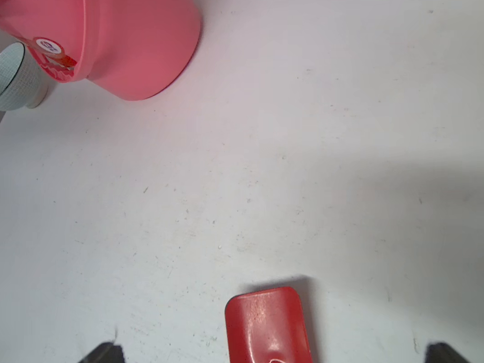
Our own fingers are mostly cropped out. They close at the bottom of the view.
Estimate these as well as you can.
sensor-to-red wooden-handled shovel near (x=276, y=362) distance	23 centimeters
